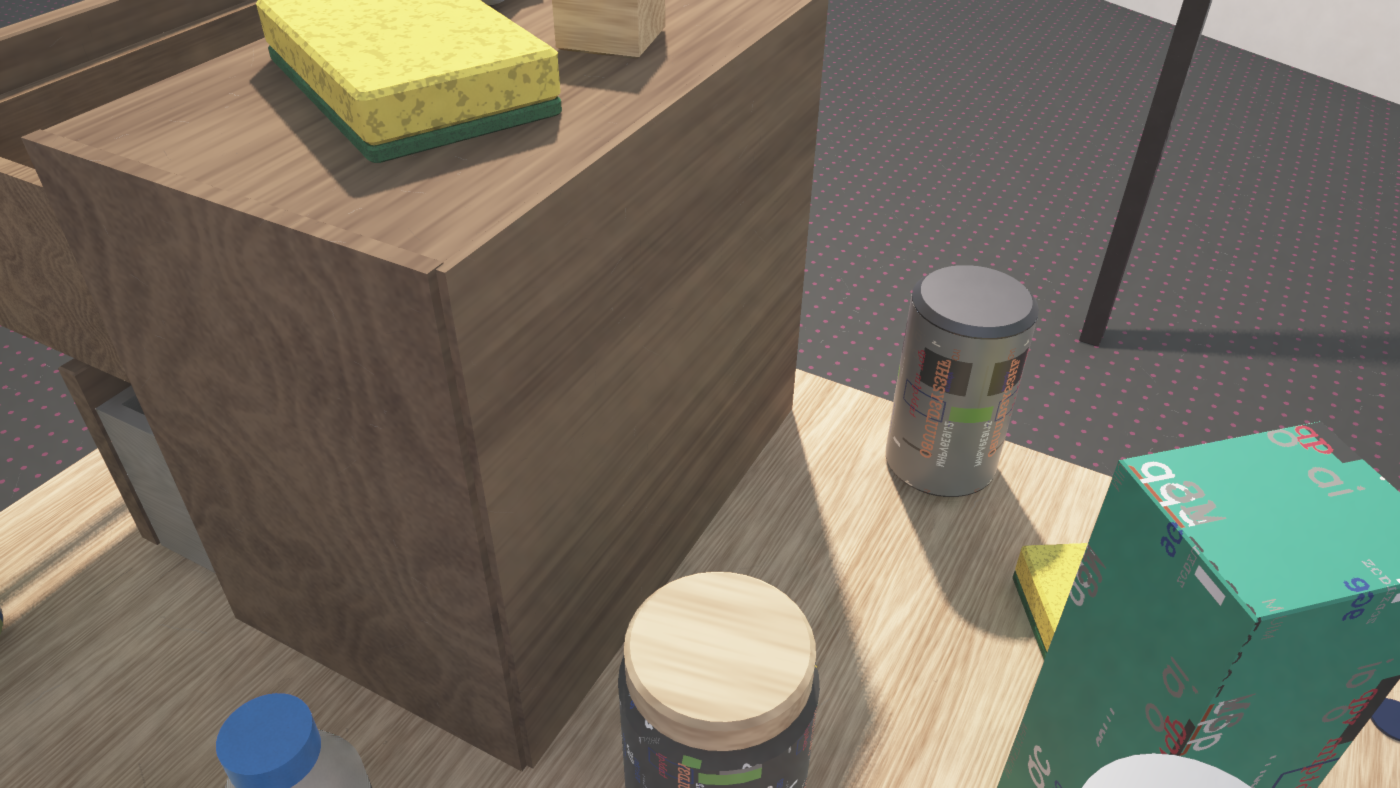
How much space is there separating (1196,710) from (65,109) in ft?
1.732

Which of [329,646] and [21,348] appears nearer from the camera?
[329,646]

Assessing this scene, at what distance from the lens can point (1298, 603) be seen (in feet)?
0.895

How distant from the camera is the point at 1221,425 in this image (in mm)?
1812

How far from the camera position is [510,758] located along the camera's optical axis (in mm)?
455

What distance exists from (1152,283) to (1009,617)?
6.094 ft

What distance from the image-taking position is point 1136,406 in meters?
1.850

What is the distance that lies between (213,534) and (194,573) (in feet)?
0.294

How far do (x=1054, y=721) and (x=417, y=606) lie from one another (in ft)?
0.827

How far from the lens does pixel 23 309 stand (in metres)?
0.463

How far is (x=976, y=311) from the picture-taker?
526 millimetres

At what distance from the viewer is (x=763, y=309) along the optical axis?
1.783ft

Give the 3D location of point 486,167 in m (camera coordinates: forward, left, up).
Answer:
(0.340, 0.071, 0.076)

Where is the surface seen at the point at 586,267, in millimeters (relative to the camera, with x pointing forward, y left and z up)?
(361, 40, 45)

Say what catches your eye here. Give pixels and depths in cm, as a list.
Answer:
- can (958, 378): 53.3 cm
- jar (718, 687): 32.1 cm

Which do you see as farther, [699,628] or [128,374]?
[128,374]

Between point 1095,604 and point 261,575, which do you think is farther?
point 261,575

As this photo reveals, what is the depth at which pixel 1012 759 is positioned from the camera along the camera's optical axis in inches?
16.59
